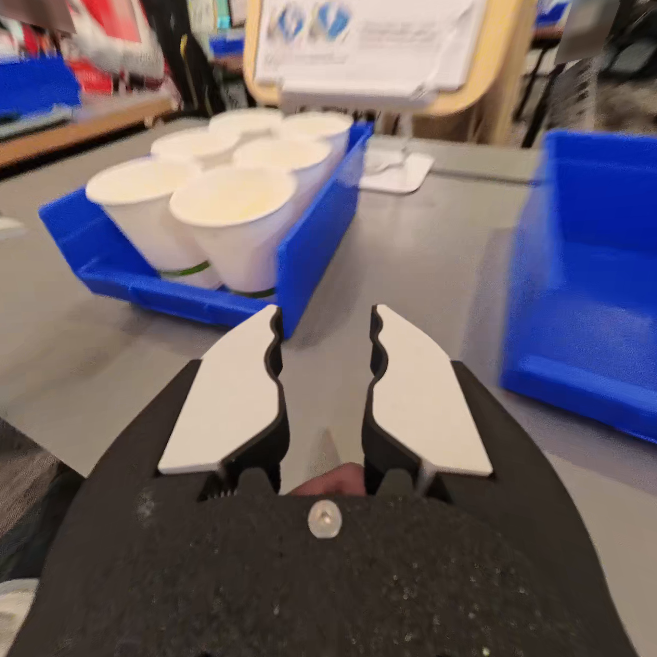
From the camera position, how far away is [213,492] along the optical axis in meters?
0.061

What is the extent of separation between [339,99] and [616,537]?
0.488m

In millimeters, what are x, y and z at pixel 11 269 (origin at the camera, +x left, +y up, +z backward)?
(393, 73, -342)

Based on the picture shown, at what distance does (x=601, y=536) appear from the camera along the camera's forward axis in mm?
152

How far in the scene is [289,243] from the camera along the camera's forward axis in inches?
6.99

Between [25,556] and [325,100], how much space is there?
2.007 feet

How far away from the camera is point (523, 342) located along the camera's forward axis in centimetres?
16.6

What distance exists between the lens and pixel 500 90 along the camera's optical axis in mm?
1224

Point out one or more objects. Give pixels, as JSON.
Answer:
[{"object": "bin", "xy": [312, 256]}]

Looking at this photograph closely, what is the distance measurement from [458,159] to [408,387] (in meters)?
0.604

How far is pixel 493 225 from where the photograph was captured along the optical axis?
0.367 meters

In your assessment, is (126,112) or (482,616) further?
(126,112)

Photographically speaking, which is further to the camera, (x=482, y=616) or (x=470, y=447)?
(x=470, y=447)

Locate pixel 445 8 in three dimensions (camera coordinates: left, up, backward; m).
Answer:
(-0.131, 0.359, -0.309)

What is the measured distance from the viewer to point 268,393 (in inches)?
3.12

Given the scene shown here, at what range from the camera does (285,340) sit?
0.252m

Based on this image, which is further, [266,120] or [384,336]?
[266,120]

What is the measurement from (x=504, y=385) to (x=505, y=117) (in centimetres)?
169.4
